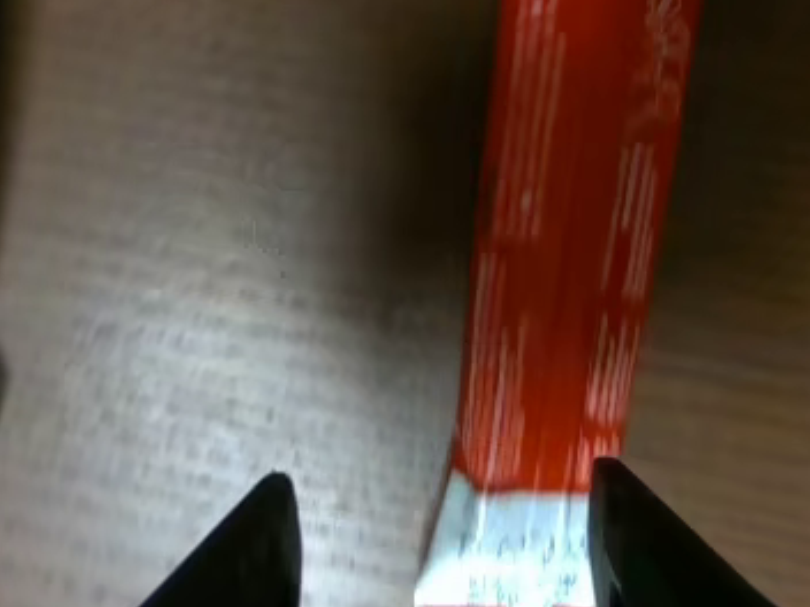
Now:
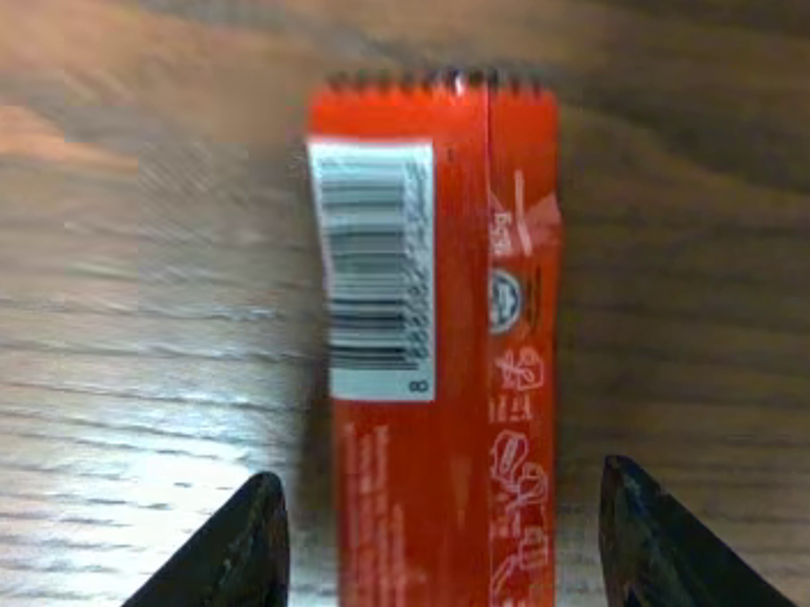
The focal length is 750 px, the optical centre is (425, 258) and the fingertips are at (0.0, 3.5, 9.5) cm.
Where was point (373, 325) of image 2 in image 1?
out of view
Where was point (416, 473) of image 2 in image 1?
[582, 7]
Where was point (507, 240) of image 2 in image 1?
out of view
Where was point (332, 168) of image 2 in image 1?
out of view
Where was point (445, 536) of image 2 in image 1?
[598, 71]
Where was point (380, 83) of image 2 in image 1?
out of view
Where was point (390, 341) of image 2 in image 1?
out of view
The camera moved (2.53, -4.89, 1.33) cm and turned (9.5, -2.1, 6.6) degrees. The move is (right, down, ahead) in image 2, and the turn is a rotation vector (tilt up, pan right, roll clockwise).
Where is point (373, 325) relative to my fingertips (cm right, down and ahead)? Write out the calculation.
Match in image 1: out of view, so can't triangulate
Depth by eye: about 9.8 cm
Right of the camera = (x - centre x) * depth / focal length = (373 - 425) * 9.8 / 750 = -0.7 cm
Down from the camera = (y - centre y) * depth / focal length = (325 - 258) * 9.8 / 750 = 0.9 cm
Offset = (right, down, depth) - fingertips = (-0.7, 0.9, 9.8) - (0.0, 3.5, 9.5) = (-0.7, -2.6, 0.3) cm
Between the fingers? no
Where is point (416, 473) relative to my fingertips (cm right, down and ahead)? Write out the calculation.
Match in image 1: (582, 7)
Lens distortion: small
With the camera's turn undone = (582, 7) rotated by (-9.5, 2.1, -6.6) degrees = (582, 120)
Disparity in y = 120 - 473 = -353 px
Pixels from centre = 120 - 258 = -138 px
Depth = (focal length * move down - pixels from centre * move ahead) / disparity = (750 * (-4.89) - (-138) * 1.33) / (-353) = (-3667.5 - (-183.54)) / (-353) = -3483.96 / (-353) = 9.9 cm
Right of the camera = (x - centre x) * depth / focal length = (416 - 425) * 9.9 / 750 = -0.1 cm
Down from the camera = (y - centre y) * depth / focal length = (473 - 258) * 9.9 / 750 = 2.8 cm
Offset = (right, down, depth) - fingertips = (-0.1, 2.8, 9.9) - (0.0, 3.5, 9.5) = (-0.1, -0.7, 0.4) cm
Between the fingers? maybe
